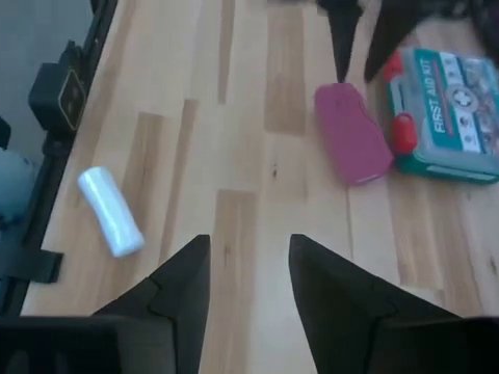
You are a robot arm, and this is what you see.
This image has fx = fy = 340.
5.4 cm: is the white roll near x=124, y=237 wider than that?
No
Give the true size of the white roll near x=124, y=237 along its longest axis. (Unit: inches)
It's about 3.1 in long.
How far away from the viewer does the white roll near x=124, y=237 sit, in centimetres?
27.0 cm from the camera.
